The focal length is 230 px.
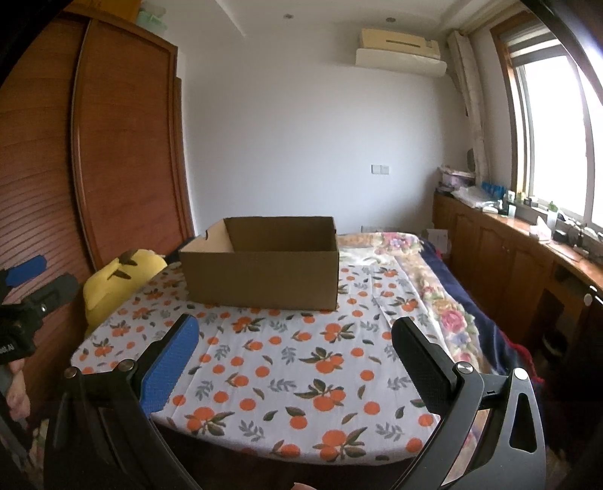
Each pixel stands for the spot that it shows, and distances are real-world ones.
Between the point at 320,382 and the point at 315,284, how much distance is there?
0.18 metres

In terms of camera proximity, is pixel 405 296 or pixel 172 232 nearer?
pixel 405 296

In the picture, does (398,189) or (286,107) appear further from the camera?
(398,189)

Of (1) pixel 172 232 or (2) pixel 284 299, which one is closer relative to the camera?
(2) pixel 284 299

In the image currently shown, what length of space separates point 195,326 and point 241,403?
0.710 feet

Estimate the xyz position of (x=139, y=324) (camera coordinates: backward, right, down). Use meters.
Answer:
(-0.382, -0.321, 0.153)

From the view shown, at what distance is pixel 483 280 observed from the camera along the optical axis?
1.23m

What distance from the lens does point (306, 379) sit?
0.29 meters

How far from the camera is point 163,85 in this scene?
92.3 centimetres

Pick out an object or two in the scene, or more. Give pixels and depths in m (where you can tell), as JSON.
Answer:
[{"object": "wooden counter", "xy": [528, 256]}, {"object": "floral quilt", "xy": [433, 293], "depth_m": 0.848}]

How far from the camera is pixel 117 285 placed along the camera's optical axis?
24.30 inches

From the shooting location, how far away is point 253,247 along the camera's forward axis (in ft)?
2.12

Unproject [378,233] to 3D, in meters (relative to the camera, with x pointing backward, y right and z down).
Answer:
(-1.458, 0.543, -0.107)

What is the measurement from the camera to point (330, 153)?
200.3 cm

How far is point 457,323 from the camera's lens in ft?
2.18

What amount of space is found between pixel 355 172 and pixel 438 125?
1.03 m

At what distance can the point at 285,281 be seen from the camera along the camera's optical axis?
1.353ft

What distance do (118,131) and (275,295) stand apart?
1.00 metres
